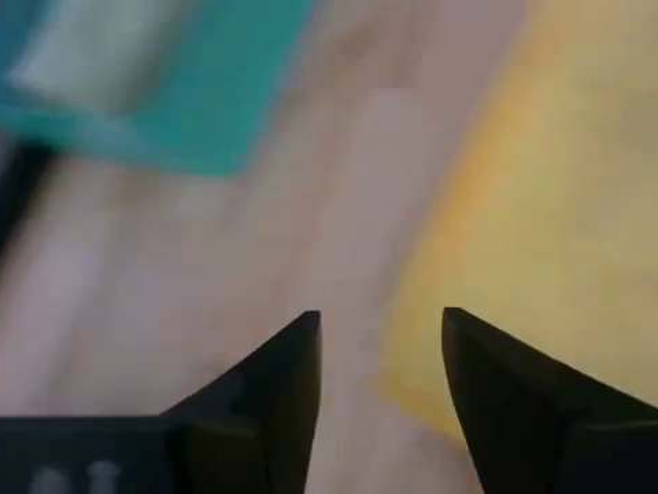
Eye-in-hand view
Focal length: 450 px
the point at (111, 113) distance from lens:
10.1 inches
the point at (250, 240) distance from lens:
8.5 inches
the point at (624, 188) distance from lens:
6.1 inches
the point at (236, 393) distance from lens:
2.5 inches
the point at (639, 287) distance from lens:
5.6 inches
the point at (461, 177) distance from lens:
7.1 inches
